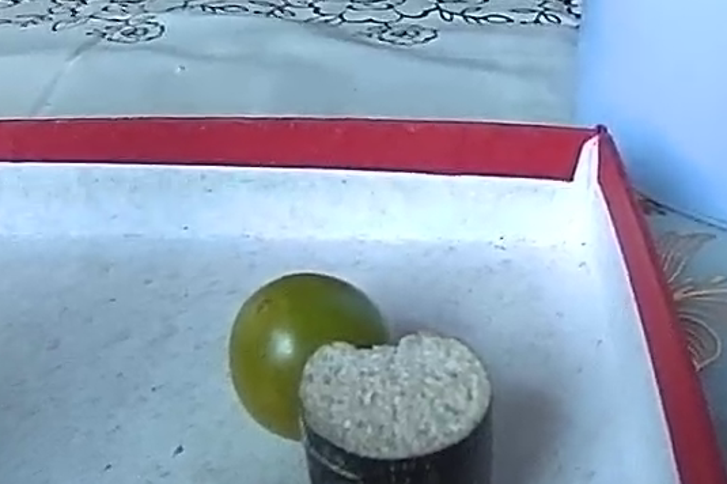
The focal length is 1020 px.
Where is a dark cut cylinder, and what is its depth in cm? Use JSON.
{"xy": [400, 424], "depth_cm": 16.6}
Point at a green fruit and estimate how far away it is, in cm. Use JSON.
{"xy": [294, 314], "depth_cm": 19.2}
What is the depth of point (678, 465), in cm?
17.2
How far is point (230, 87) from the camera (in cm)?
37.7
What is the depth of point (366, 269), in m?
0.26
